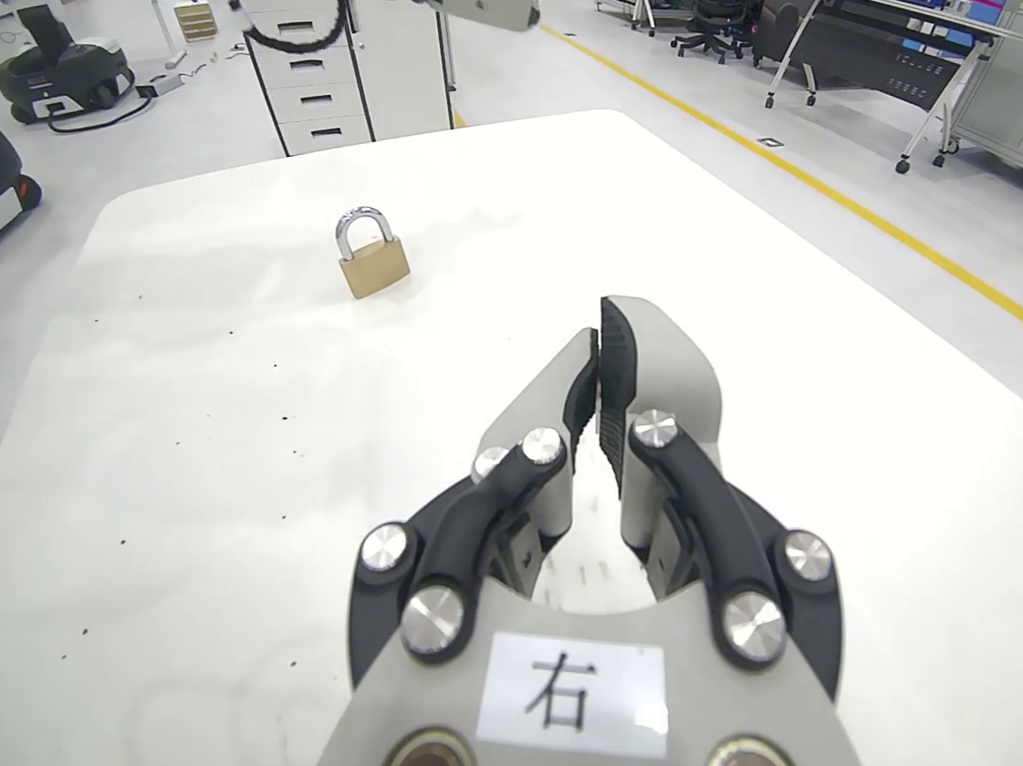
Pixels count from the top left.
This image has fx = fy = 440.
Prompt: Would choosing the brass padlock be an error if the request was for whichever of the brass padlock and the white tag at <553, 693> is further right in the image?
Response: yes

Prompt: From the camera's view, the brass padlock is not on which side of the white tag at <553, 693>: left or right?
Response: right

Prompt: With a depth crop keeping only points closer than some threshold, which of the white tag at <553, 693> or the brass padlock could be kept while the other is removed?
Response: the white tag

Prompt: At a constant speed, which of the brass padlock or the white tag at <553, 693> would the camera reach later if heading straight for it?
Response: the brass padlock

